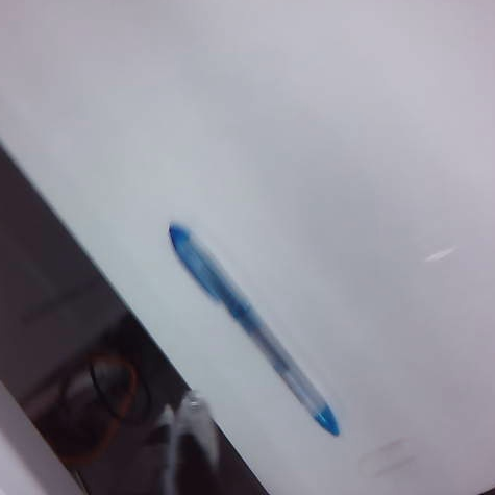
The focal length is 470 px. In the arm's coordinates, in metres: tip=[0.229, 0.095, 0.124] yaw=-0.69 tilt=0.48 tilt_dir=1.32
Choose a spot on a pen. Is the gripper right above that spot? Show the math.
Pen: pixel (250, 326)
Spot straight below the gripper: (272, 271)
Offset right in the image ~ -0.012 m
Offset up in the image ~ -0.034 m
Image right, in the arm's axes = (cos(yaw), sin(yaw)) = (cos(-0.69), sin(-0.69)) = (0.771, -0.637)
Image up, in the arm's axes = (-sin(yaw), cos(yaw)) = (0.637, 0.771)
Move = offset right * image right + offset up * image up = -0.012 * (0.771, -0.637) + (-0.034) * (0.637, 0.771) = (-0.031, -0.019) m
Target = tip + move = (0.229, 0.095) + (-0.031, -0.019) = (0.198, 0.076) m
Length of the move = sqrt((-0.031)**2 + (-0.019)**2) = 0.036 m
Lined up (within 0.02 m)? 0.036 >= 0.02, so no
